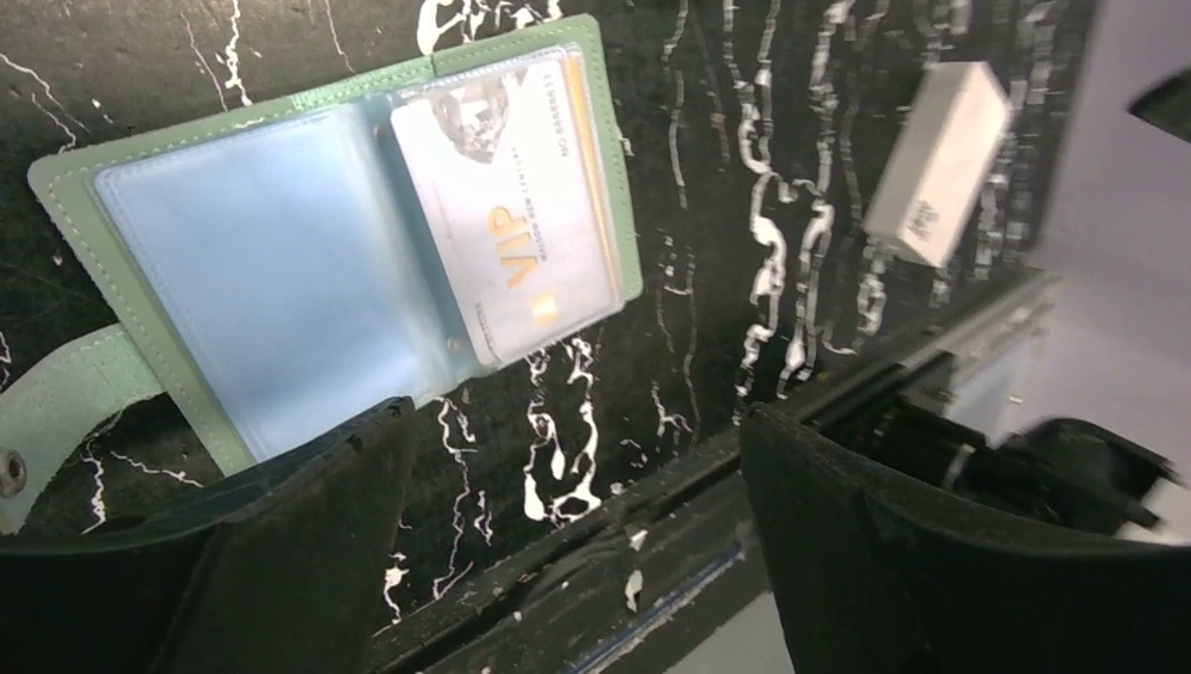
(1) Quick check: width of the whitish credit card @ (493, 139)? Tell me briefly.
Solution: Just about 0.055 m.
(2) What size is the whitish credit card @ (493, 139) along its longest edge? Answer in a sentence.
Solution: I make the whitish credit card @ (493, 139) about 0.089 m.
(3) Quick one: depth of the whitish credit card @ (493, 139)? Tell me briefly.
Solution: Close to 0.180 m.
